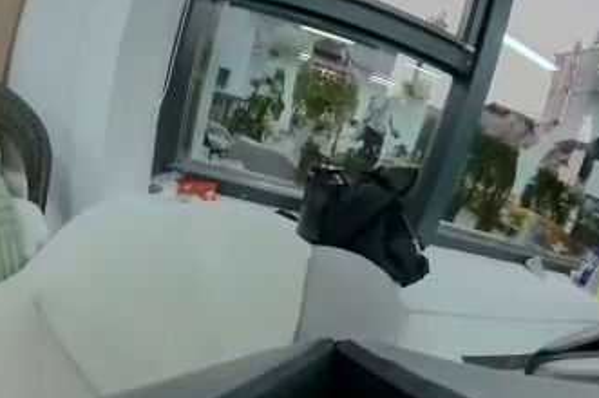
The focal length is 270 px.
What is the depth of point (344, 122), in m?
0.92
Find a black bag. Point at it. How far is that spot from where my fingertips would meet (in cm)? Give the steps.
Where the fingertips would meet: at (352, 336), depth ≈ 11.0 cm
Black bag: at (362, 223), depth ≈ 60.8 cm
Ahead = object depth - fingertip depth = 60.8 - 11.0 = 49.8 cm
Right of the fingertips ≈ 5.8 cm
Down from the fingertips ≈ -2.6 cm
Straight-line distance = sqrt(ahead^2 + right^2 + down^2) = sqrt(49.8^2 + 5.8^2 + (-2.6)^2) = 50.2 cm
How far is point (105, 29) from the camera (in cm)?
40.2
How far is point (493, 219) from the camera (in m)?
1.12
